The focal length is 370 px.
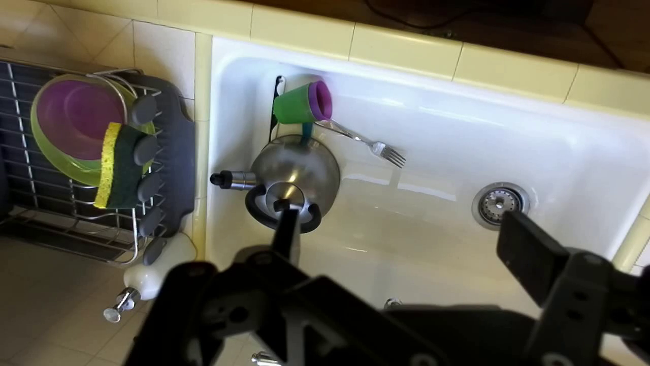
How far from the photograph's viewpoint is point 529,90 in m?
0.53

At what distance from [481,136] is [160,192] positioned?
23.87 inches

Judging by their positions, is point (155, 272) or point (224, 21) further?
point (155, 272)

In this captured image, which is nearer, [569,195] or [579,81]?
[579,81]

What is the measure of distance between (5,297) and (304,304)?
0.86 metres

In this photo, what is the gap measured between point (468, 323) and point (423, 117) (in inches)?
27.24

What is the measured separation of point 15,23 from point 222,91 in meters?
0.36

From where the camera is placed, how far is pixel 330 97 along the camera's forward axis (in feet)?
2.48

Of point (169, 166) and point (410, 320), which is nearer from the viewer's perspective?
point (410, 320)

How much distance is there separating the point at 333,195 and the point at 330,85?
8.93 inches

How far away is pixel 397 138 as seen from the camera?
770 millimetres

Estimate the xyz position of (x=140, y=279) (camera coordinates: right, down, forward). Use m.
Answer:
(-0.311, 0.158, 0.622)

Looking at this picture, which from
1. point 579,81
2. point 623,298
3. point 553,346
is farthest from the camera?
point 579,81

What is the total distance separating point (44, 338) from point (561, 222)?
3.212 feet

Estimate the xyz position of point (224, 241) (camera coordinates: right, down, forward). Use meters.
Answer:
(-0.224, 0.124, 0.806)

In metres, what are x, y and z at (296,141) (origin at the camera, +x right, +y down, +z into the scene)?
(-0.064, -0.089, 0.764)

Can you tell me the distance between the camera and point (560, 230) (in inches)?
30.03

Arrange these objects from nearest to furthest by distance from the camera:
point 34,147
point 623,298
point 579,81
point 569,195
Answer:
point 623,298 < point 579,81 < point 34,147 < point 569,195

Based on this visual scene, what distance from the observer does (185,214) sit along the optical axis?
69.7cm

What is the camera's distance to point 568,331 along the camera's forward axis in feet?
0.26

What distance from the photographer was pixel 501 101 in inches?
22.07

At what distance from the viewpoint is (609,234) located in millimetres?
690

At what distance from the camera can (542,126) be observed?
0.71m
